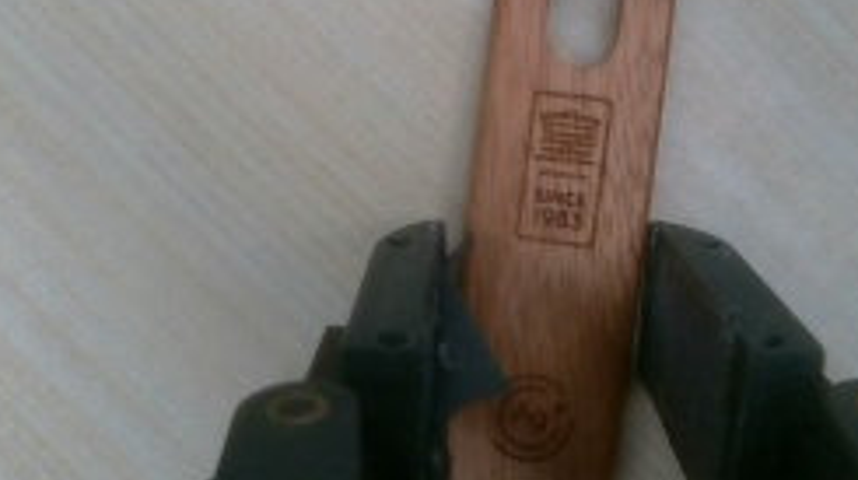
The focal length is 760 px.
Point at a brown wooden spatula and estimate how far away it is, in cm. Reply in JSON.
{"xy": [572, 117], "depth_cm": 10.5}
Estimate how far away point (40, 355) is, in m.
0.115
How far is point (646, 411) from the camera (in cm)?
10.5
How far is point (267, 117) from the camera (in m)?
0.114
